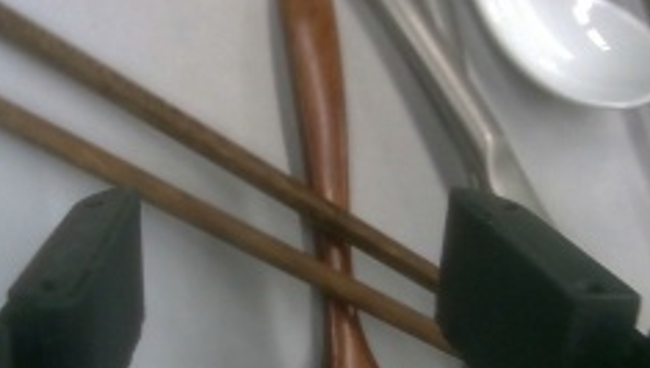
Looking through the camera, the brown chopsticks at pixel column 170, row 200 is about 14.8 cm away.
Straight-line distance, the brown chopsticks at pixel column 170, row 200 to the wooden spoon at pixel column 344, row 314: 5.3 cm.
Taking depth into account, the spot at pixel column 26, row 261 and the white ceramic spoon at pixel column 551, row 23 are 16.8 cm apart.
The Euclidean distance from the spot at pixel column 81, row 211 to the spot at pixel column 319, row 195 measures 8.1 cm.
